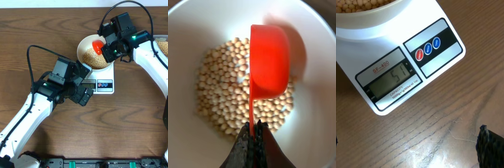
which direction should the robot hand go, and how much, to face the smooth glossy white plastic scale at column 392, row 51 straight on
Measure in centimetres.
Left by 1.8 centimeters / up by 2.5 centimeters.
